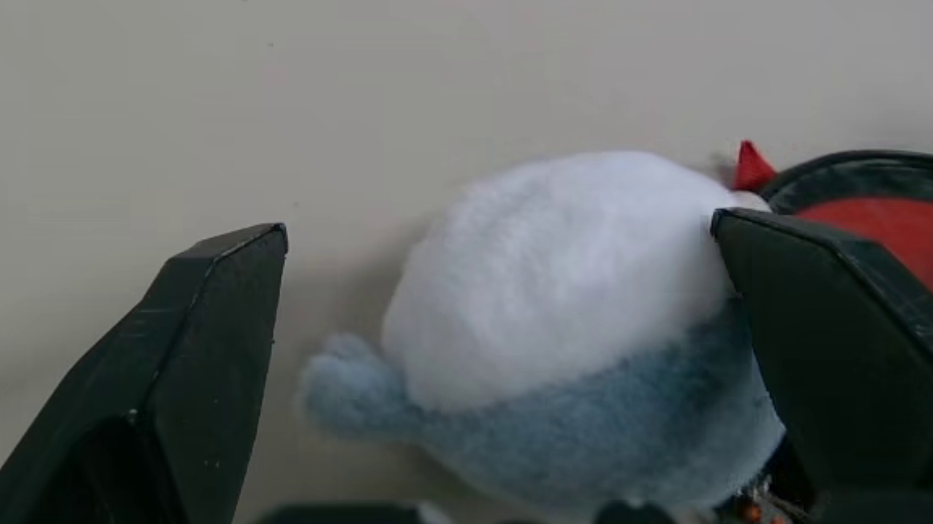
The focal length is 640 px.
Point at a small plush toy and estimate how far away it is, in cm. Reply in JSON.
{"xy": [568, 358], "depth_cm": 8.8}
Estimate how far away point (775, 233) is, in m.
0.086
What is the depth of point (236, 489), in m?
0.075
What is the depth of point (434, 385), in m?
0.093
